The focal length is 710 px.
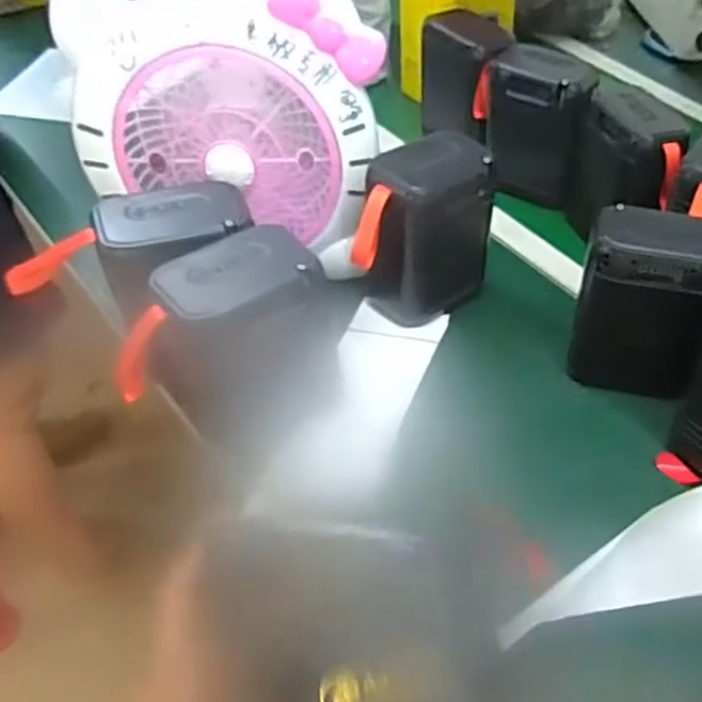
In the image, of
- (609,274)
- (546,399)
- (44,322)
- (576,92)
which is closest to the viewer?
(609,274)

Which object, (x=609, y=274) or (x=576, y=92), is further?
(x=576, y=92)

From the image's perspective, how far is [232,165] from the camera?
26.68 inches

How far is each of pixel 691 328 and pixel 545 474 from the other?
0.175m

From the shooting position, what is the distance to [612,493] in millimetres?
562

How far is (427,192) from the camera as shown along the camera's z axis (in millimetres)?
632

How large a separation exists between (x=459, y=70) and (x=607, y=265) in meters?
0.458

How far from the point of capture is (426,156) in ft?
2.115

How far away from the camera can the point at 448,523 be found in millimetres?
574

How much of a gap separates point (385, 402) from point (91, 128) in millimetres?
339

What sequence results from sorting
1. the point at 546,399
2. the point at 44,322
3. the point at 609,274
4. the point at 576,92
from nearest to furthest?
the point at 609,274 < the point at 546,399 < the point at 576,92 < the point at 44,322

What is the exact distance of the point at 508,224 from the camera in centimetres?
82.8

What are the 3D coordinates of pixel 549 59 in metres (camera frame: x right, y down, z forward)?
(0.237, -0.329, 0.826)

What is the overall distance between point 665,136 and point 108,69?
0.514 m

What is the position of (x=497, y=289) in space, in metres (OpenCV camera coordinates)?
(0.164, -0.063, 0.758)

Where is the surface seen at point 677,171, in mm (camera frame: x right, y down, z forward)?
(331, -179, 683)

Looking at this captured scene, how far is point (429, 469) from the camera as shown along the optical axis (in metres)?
0.603

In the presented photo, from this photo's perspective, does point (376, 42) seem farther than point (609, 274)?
Yes

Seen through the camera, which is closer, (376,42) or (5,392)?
(376,42)

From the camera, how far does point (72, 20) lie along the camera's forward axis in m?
0.659

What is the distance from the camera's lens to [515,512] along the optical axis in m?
0.570

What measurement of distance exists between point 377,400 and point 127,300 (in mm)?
222

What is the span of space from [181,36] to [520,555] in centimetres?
50.1
